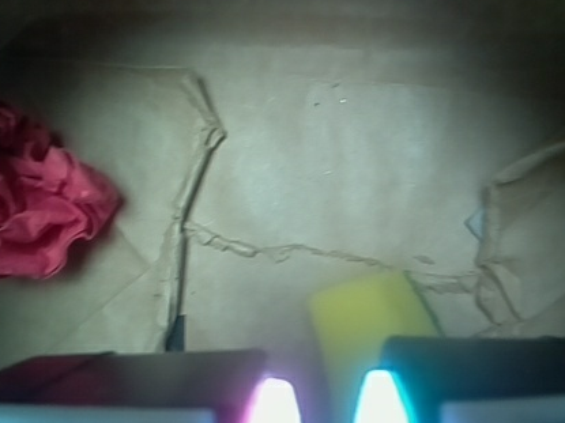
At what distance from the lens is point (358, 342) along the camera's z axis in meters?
0.150

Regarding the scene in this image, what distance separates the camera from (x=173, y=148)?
16.8 centimetres

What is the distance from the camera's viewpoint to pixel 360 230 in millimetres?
154

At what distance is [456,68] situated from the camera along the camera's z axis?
5.88 inches

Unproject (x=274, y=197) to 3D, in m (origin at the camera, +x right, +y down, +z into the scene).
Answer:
(-0.003, -0.005, 0.161)

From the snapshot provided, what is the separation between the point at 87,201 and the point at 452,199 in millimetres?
120

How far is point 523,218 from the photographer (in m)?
0.142

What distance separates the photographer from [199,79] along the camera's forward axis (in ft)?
0.548

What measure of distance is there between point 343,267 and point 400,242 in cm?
2.1

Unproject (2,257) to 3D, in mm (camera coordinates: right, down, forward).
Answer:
(-93, 15, 148)

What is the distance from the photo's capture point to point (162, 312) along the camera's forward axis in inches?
6.50

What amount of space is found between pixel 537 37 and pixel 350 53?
2.44 inches

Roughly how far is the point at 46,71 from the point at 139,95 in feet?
0.138

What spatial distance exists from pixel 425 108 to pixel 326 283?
0.228 ft

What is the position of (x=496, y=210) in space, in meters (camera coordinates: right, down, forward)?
(0.071, -0.001, 0.144)

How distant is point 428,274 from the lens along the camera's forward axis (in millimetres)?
149

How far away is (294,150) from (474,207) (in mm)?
65

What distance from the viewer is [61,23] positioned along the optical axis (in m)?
0.170
